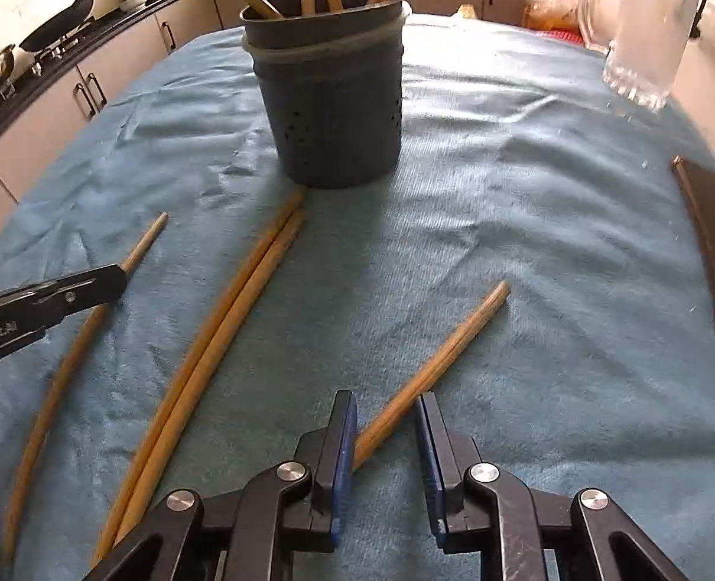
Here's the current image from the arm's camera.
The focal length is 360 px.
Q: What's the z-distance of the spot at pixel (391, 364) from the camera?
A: 14cm
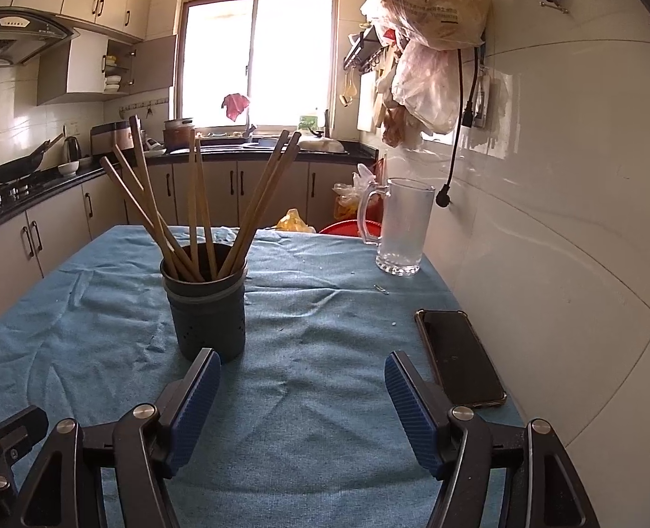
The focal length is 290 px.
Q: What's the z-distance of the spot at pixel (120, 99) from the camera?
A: 155cm
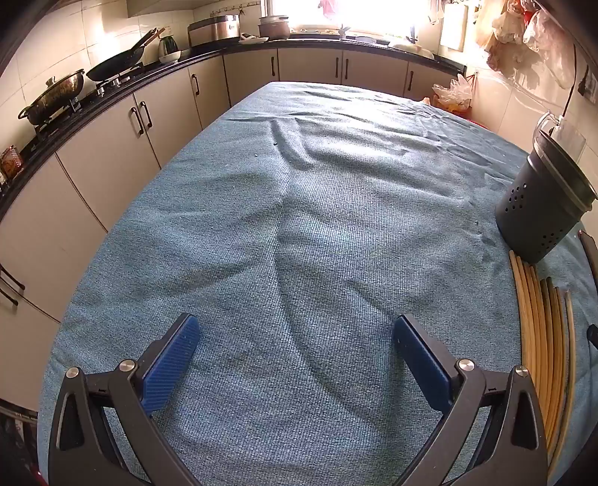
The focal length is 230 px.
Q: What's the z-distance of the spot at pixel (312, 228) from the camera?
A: 15cm
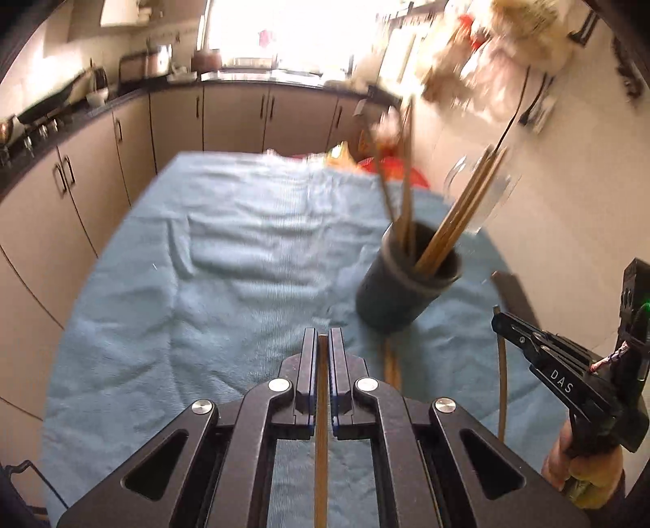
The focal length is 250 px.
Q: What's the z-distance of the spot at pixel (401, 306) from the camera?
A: 23cm
